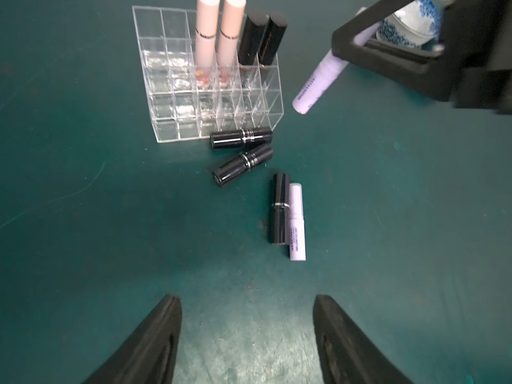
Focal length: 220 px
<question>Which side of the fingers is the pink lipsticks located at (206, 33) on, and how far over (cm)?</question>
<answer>I'd say 3.8cm to the left.</answer>
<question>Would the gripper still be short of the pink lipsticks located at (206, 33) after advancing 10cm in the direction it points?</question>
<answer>yes</answer>
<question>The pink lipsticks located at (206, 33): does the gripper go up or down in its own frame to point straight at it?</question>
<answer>Move up.</answer>
